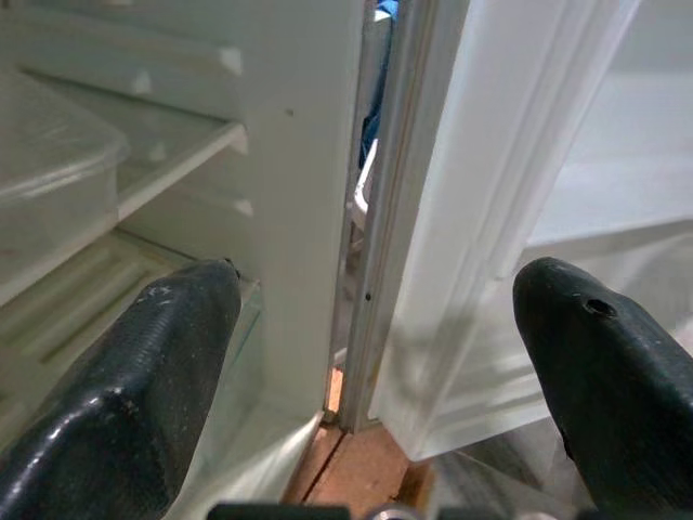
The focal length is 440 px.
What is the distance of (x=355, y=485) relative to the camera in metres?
0.62

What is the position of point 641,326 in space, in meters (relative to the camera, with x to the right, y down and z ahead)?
(0.046, 0.010, 0.067)

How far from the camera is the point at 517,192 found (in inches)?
10.81

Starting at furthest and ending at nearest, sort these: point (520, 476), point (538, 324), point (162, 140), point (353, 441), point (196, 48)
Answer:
point (520, 476) > point (353, 441) > point (162, 140) > point (196, 48) > point (538, 324)

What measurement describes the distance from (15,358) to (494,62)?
422mm

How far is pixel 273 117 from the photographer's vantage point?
0.34 metres

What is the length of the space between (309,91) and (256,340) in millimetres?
317

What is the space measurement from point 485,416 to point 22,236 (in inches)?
21.89

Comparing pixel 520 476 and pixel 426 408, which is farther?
pixel 520 476

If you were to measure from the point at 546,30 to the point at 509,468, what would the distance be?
2.769 feet

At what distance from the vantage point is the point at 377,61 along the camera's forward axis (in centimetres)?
29.4

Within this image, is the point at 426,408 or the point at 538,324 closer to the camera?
the point at 538,324

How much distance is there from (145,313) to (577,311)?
0.239ft

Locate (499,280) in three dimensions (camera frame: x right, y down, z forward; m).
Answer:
(0.112, 0.015, 0.323)

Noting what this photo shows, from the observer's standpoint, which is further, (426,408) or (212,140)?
(426,408)

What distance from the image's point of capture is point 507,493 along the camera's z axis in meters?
0.81

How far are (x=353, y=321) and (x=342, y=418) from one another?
0.22 meters

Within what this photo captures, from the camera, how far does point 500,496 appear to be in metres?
0.81

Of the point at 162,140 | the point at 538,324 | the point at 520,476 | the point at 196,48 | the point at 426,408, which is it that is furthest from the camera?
the point at 520,476

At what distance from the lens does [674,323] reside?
21.54 inches

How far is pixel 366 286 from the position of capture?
43.5 centimetres

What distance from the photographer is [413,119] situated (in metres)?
0.31

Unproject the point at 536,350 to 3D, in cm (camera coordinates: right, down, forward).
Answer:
(4.0, 1.9, 9.2)
